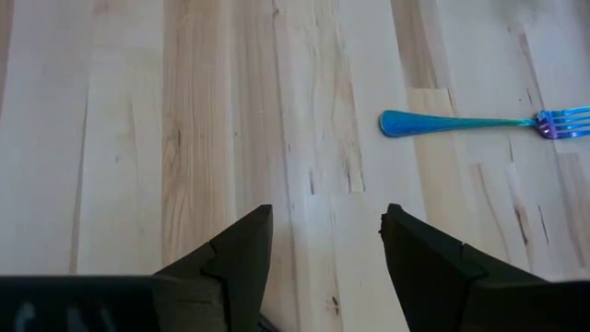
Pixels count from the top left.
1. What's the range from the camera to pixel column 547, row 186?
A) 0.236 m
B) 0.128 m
A)
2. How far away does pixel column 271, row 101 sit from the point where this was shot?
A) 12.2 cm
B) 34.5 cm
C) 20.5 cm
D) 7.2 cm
C)
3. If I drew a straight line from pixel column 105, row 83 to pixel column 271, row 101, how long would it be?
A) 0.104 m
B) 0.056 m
A)
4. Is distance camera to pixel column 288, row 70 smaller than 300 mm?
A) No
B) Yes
B)
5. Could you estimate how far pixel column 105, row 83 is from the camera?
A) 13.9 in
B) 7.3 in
B)
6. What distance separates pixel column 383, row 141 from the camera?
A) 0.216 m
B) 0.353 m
A)
